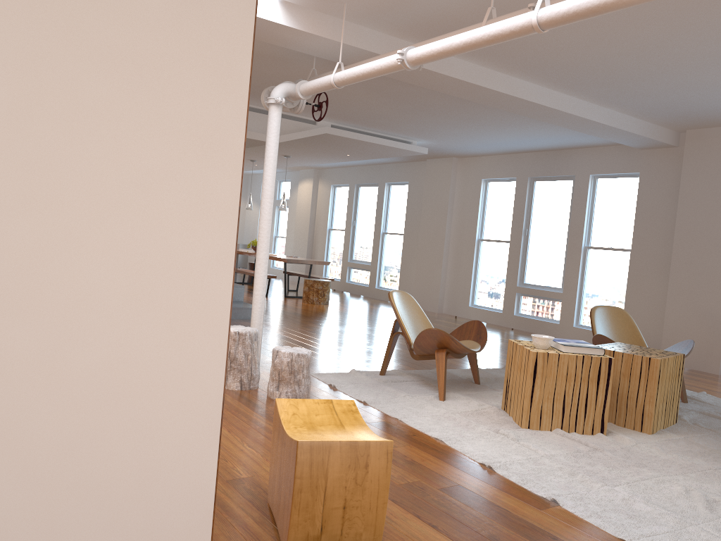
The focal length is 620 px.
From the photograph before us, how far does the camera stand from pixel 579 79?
5780 millimetres

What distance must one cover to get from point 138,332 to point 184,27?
636 mm

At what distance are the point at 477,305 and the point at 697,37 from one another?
6.31 metres

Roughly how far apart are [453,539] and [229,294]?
1569 millimetres

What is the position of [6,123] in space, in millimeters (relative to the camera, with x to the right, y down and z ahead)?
(-638, -265, 1125)

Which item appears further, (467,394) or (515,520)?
(467,394)

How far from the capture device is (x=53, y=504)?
1228mm

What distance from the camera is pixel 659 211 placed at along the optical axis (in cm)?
779

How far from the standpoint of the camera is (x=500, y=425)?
4.10 m

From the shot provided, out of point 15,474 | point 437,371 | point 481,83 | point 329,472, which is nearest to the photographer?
point 15,474

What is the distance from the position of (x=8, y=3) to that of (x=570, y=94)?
6.06 meters

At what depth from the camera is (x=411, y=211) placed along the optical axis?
11792 millimetres

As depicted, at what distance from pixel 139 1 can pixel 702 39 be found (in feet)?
14.9

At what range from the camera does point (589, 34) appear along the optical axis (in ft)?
15.1

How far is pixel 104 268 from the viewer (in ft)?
4.08

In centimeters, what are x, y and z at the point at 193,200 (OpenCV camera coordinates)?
(-36, -15, 133)

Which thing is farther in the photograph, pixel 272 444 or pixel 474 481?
pixel 474 481

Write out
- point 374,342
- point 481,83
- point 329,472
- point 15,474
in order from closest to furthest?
point 15,474 < point 329,472 < point 481,83 < point 374,342

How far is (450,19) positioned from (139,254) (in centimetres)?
393

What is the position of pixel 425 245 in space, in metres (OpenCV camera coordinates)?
(1.17, -0.45, 11.22)

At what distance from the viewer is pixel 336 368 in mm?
5409

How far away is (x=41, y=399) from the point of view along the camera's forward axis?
3.93 feet

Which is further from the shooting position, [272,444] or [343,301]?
[343,301]
